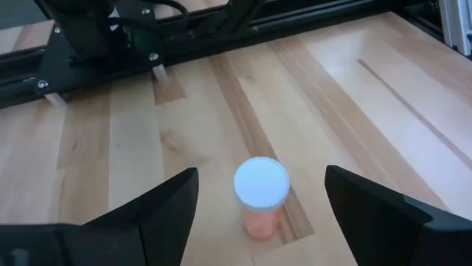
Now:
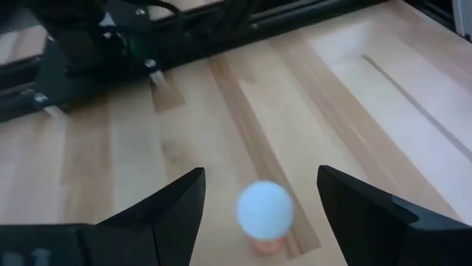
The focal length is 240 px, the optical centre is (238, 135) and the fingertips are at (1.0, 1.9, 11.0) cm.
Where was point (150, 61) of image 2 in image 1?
[154, 55]
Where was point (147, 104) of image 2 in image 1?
[147, 96]
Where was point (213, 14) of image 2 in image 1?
[216, 16]
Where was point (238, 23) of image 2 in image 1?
[239, 25]
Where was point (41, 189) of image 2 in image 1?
[37, 173]
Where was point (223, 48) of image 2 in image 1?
[224, 48]
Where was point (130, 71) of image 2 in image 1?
[133, 63]
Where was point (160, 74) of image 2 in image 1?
[162, 68]
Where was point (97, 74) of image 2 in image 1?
[101, 64]
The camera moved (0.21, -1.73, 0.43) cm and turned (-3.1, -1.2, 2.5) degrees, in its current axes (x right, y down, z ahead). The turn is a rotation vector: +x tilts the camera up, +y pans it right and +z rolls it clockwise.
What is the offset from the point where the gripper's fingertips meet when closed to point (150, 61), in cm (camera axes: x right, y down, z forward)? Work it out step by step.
Same point in image 1: (154, 55)
Lens distortion: small
Without the rotation = (154, 55) rotated by (3.1, 1.2, -2.5) degrees = (154, 45)
Parallax in y = 45 − 61 = -16 px
Pixels from centre = 45 − 135 = -90 px
Depth = (focal length × move down − pixels from centre × move ahead) / parallax = (240 × (-1.73) − (-90) × 0.43) / (-16) = (-415.2 − (-38.7)) / (-16) = -376.5 / (-16) = 23.5 cm
Right of the camera = (x − centre x) × depth / focal length = (150 − 238) × 23.5 / 240 = -8.6 cm
Down from the camera = (y − centre y) × depth / focal length = (61 − 135) × 23.5 / 240 = -7.2 cm
Offset = (right, down, depth) − fingertips = (-8.6, -7.2, 23.5) − (1.0, 1.9, 11.0) = (-9.6, -9.1, 12.5) cm
Between the fingers? no
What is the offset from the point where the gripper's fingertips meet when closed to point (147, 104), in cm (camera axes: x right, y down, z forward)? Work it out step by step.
Same point in image 1: (147, 96)
Lens distortion: small
Without the rotation = (147, 96) rotated by (3.1, 1.2, -2.5) degrees = (150, 87)
Parallax in y = 87 − 104 = -17 px
Pixels from centre = 87 − 135 = -48 px
Depth = (focal length × move down − pixels from centre × move ahead) / parallax = (240 × (-1.73) − (-48) × 0.43) / (-17) = (-415.2 − (-20.64)) / (-17) = -394.56 / (-17) = 23.2 cm
Right of the camera = (x − centre x) × depth / focal length = (147 − 238) × 23.2 / 240 = -8.8 cm
Down from the camera = (y − centre y) × depth / focal length = (104 − 135) × 23.2 / 240 = -3.0 cm
Offset = (right, down, depth) − fingertips = (-8.8, -3.0, 23.2) − (1.0, 1.9, 11.0) = (-9.8, -4.9, 12.2) cm
Between the fingers? no
